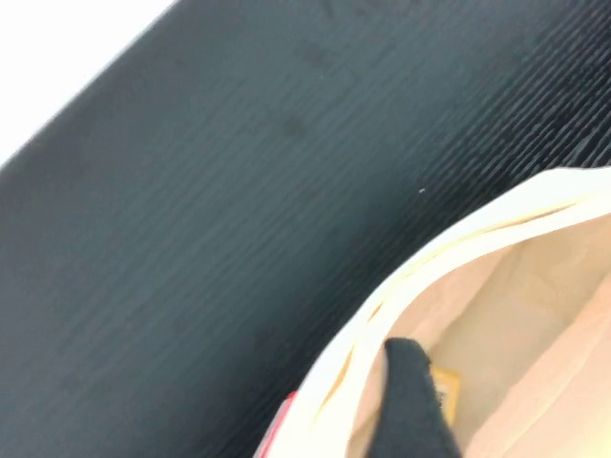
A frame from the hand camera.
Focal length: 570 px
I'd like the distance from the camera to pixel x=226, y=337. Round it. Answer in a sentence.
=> That's 27 cm.
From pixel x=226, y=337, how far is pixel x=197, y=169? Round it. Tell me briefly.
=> Just about 9 cm.
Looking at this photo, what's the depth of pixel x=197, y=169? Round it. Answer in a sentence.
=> Pixel x=197, y=169 sits about 29 cm away.
